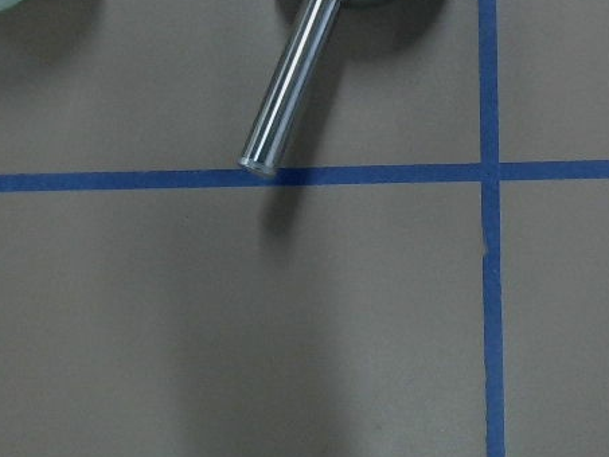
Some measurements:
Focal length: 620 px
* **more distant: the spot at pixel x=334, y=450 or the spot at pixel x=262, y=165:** The spot at pixel x=334, y=450
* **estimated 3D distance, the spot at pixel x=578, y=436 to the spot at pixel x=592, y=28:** 21.7 cm
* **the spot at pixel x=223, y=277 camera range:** 34.7 cm
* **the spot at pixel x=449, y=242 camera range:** 33.1 cm
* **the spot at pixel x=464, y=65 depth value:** 32.5 cm
